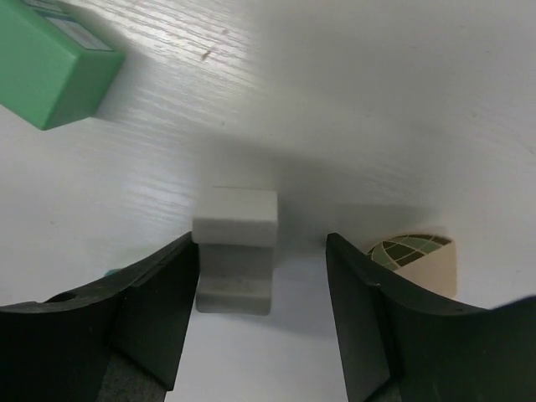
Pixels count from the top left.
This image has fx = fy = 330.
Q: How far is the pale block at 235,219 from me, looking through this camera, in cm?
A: Roughly 11.6 centimetres.
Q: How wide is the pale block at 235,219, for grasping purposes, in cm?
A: Roughly 3.0 centimetres.
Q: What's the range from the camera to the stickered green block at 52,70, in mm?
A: Roughly 95 millimetres.
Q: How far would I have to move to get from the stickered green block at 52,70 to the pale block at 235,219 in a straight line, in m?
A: Roughly 0.071 metres.
